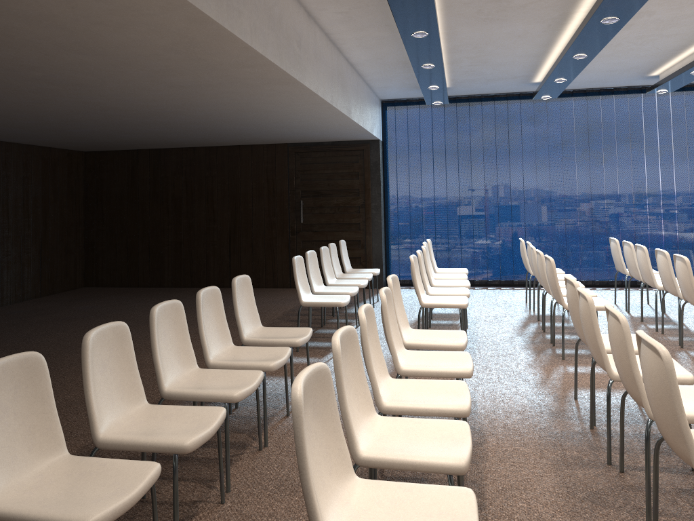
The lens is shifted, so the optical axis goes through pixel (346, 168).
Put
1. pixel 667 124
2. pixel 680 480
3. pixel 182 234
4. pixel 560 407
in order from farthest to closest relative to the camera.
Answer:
pixel 182 234, pixel 667 124, pixel 560 407, pixel 680 480

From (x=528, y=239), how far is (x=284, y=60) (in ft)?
20.7

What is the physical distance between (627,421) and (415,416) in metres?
1.35

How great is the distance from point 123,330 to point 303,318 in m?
4.70

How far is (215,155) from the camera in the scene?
1039cm

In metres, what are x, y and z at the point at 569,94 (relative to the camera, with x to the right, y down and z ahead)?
(3.58, -1.19, 9.56)

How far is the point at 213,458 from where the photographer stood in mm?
3375

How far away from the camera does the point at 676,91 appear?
924cm

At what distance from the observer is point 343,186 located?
9.96m

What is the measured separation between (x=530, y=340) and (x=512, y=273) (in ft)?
12.1

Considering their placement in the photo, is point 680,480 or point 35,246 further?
point 35,246

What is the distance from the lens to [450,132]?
987 cm

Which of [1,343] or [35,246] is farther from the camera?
[35,246]

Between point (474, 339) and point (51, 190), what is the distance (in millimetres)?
7491

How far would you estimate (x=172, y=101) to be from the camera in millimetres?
5831

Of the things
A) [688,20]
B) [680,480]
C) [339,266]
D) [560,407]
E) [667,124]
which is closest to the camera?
[680,480]

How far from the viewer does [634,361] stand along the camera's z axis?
2705mm

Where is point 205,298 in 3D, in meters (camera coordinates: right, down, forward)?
(-0.92, 0.85, 3.88)

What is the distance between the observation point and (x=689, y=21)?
5.90 meters

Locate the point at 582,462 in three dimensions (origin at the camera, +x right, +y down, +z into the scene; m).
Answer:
(1.28, 1.59, 3.22)

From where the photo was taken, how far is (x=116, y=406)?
108 inches

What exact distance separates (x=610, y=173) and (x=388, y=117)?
12.0ft

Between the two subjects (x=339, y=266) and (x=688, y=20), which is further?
(x=339, y=266)
